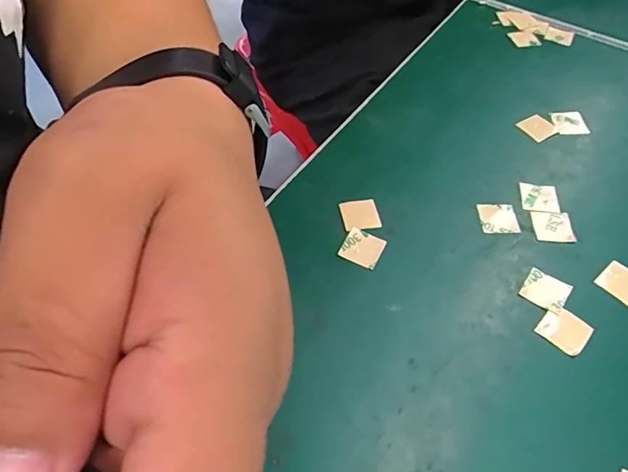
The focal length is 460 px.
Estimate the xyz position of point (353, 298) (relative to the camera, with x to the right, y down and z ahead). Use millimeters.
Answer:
(15, 23, 169)

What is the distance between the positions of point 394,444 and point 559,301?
81 mm

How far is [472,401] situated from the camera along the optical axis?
0.488ft

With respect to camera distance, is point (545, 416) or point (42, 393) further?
point (545, 416)

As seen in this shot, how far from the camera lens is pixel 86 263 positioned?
0.275 ft

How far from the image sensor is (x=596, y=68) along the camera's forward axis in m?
0.262

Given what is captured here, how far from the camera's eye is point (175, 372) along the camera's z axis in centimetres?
8.0

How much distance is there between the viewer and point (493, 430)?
0.144 m

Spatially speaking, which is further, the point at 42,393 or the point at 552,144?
the point at 552,144

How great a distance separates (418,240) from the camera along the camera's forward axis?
0.186 m

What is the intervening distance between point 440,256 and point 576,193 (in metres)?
0.073

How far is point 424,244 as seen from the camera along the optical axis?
0.607ft

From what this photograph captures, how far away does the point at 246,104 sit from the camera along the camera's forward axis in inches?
6.08

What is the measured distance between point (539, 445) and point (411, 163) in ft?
0.406

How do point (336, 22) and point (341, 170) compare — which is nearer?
point (341, 170)

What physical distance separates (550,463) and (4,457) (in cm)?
14.2

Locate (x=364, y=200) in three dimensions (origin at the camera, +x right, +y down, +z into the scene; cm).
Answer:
(2.2, -1.5, 19.7)

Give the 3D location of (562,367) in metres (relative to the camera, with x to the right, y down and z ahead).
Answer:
(0.084, 0.044, 0.155)

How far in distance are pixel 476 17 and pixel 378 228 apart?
0.183m

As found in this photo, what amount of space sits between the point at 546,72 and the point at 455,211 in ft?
0.387

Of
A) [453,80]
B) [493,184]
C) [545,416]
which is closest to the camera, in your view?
[545,416]

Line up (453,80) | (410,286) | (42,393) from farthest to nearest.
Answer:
(453,80)
(410,286)
(42,393)

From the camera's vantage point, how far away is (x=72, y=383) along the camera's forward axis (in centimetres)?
8.2
